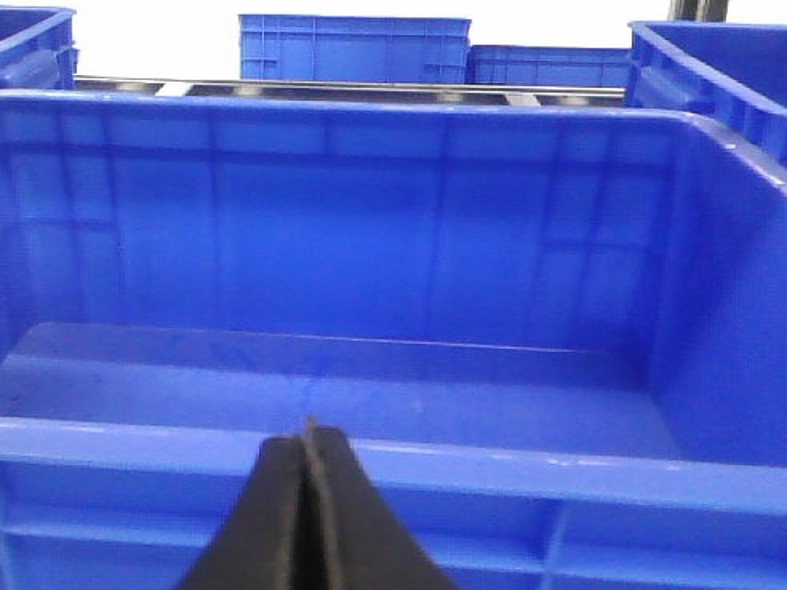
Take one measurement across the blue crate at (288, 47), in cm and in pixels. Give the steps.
Physical size ≈ 42.7 cm
Edge pixels: (240, 46), (468, 52)
Size in pixels = √((468 - 240)² + (52 - 46)²) = 228 px
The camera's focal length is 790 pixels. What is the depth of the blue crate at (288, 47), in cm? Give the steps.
Depth = focal length × physical size / size in pixels = 790 × 42.7 / 228 = 148.0 cm
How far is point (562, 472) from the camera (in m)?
0.18
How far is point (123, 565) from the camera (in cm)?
20.8
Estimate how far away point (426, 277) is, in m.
0.50
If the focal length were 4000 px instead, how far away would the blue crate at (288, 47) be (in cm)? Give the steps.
Depth = focal length × physical size / size in pixels = 4000 × 42.7 / 228 = 749.1 cm
